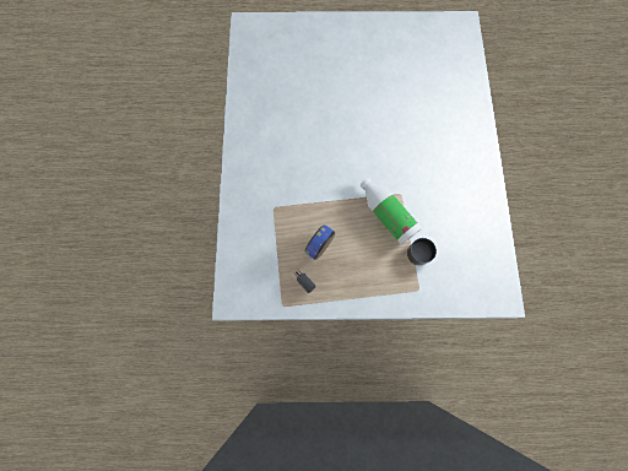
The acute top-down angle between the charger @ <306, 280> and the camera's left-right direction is 48 degrees.
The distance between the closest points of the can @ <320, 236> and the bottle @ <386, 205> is 11.2 cm.
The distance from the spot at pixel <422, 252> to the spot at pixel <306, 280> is 30.2 cm.
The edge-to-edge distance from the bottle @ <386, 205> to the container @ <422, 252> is 1.2 cm.
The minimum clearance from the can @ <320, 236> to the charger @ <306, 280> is 4.0 cm.
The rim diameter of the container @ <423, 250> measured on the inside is 5.9 cm.
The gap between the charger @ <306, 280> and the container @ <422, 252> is 24.3 cm.
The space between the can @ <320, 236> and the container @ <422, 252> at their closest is 18.5 cm.
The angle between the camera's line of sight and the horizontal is 75 degrees.
